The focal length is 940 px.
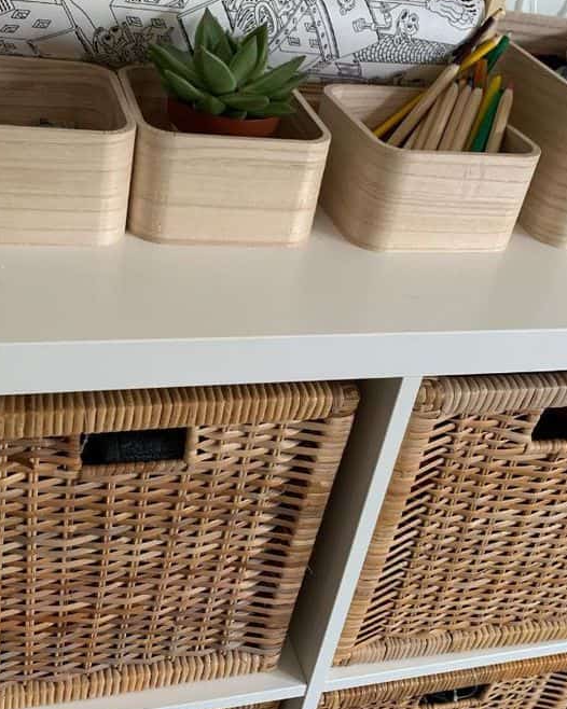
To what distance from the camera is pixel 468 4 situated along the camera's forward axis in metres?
0.98

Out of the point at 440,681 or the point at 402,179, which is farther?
the point at 440,681

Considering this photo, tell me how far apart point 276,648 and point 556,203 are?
502 millimetres

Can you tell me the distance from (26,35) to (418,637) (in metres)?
0.71

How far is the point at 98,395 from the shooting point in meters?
0.69

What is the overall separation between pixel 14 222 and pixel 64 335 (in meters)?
0.13

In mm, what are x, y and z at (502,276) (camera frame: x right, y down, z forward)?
(192, -69, 833)

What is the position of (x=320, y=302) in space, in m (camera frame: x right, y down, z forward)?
(0.03, -0.04, 0.74)

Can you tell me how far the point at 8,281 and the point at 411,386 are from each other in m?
0.32

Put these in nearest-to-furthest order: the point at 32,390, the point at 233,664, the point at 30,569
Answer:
1. the point at 32,390
2. the point at 30,569
3. the point at 233,664

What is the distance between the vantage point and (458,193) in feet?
2.68

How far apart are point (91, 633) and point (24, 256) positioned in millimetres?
344

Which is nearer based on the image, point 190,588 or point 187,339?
point 187,339

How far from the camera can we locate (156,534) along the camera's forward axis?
78cm

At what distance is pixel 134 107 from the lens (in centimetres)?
77

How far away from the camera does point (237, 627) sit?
35.3 inches

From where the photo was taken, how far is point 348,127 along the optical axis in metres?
0.84

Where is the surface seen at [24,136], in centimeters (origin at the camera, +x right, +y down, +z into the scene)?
(-19, -16, 68)

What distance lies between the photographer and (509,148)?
887 mm

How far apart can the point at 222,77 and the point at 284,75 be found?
63 mm

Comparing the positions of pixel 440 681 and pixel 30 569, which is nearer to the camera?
pixel 30 569

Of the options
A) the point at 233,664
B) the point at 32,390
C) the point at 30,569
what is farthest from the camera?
the point at 233,664

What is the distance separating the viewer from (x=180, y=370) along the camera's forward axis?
67 cm
